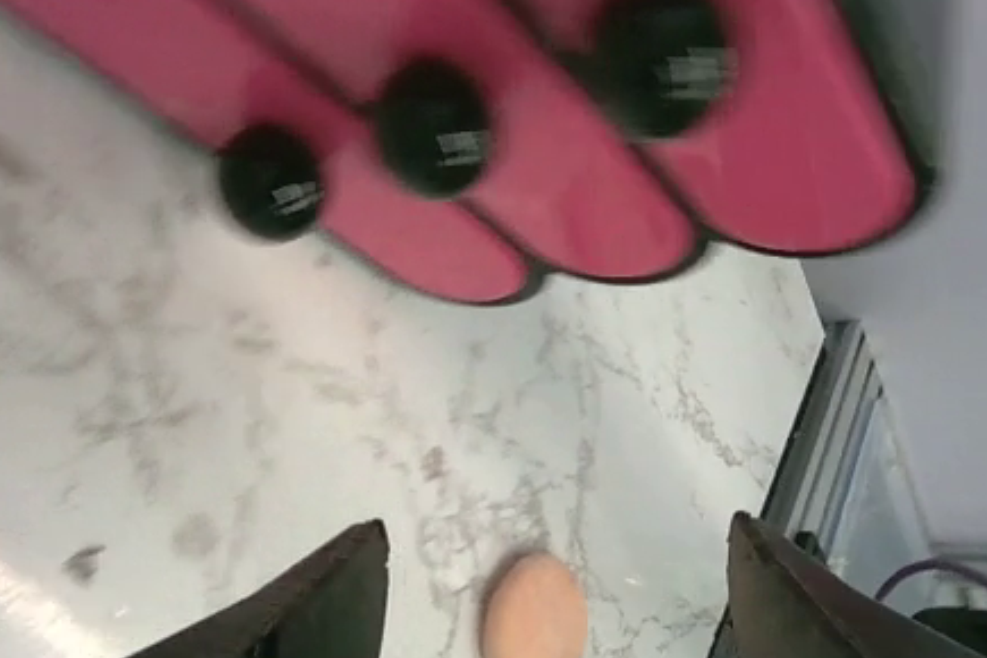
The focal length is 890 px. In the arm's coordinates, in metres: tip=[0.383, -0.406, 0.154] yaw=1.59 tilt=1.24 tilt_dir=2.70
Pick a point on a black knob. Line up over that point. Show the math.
Black knob: pixel (432, 119)
Where the gripper would land: (134, 536)
Error right in the image: about 0.008 m
Error up in the image: about 0.089 m
Image right, in the arm's axes = (cos(yaw), sin(yaw)) = (cos(1.59), sin(1.59)) = (-0.019, 1.000)
Image up, in the arm's axes = (-sin(yaw), cos(yaw)) = (-1.000, -0.019)
Move = error right * image right + error up * image up = 0.008 * (-0.019, 1.000) + 0.089 * (-1.000, -0.019) = (-0.089, 0.006) m
Target = tip + move = (0.383, -0.406) + (-0.089, 0.006) = (0.294, -0.400) m
Distance to move = sqrt((-0.089)^2 + 0.006^2) = 0.089 m
Lined up already (within 0.02 m)? 0.089 >= 0.02, so no
